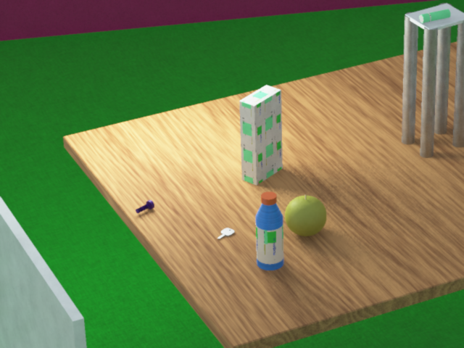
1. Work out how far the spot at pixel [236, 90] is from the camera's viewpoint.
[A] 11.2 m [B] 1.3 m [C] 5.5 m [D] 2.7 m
C
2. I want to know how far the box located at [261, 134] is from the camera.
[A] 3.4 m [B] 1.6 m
A
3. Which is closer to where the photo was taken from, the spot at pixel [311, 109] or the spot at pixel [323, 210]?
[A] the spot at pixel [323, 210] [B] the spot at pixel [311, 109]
A
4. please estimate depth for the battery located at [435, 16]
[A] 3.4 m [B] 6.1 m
A
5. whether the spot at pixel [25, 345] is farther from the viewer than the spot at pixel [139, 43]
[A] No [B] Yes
A
